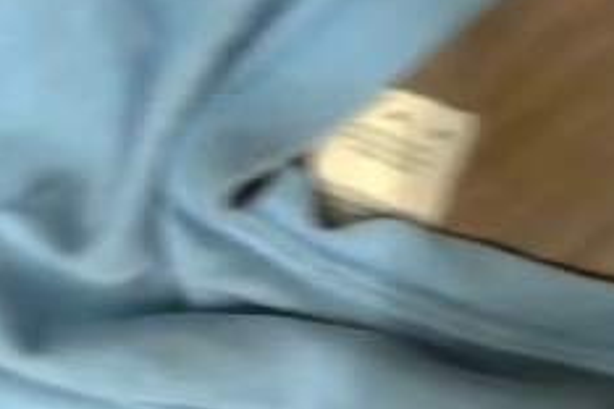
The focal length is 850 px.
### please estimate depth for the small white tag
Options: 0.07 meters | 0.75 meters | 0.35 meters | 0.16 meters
0.16 meters

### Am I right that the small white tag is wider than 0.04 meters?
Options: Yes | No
No

